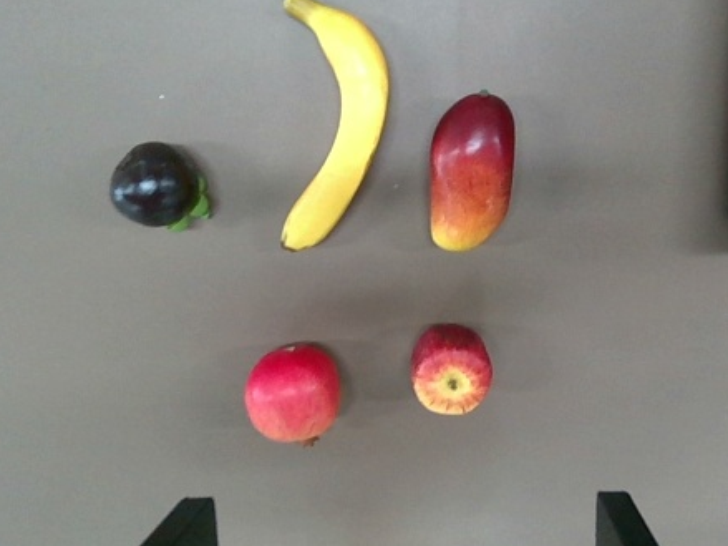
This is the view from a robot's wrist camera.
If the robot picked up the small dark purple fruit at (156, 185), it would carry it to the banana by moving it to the right in the frame.
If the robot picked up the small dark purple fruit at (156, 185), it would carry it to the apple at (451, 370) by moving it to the right in the frame.
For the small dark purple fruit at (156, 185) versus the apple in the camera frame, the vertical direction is up.
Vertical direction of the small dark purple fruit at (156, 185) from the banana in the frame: down
